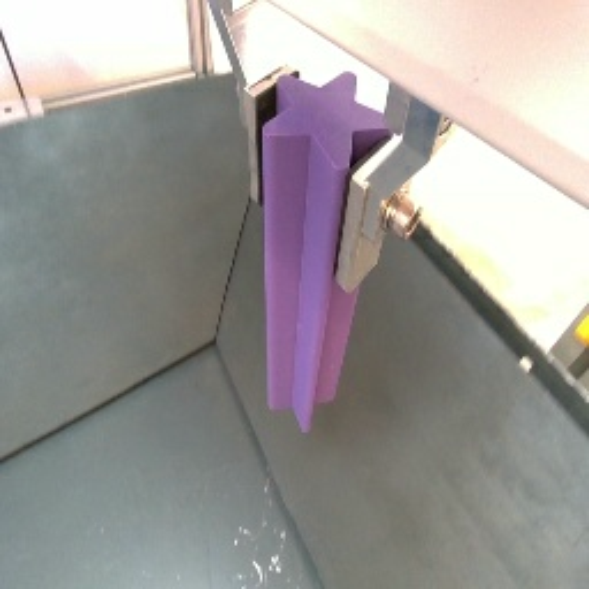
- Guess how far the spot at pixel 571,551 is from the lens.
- about 21.5cm
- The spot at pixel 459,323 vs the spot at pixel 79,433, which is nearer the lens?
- the spot at pixel 459,323
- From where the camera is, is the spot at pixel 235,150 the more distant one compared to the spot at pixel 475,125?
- yes
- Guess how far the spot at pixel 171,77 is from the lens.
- about 76.4cm
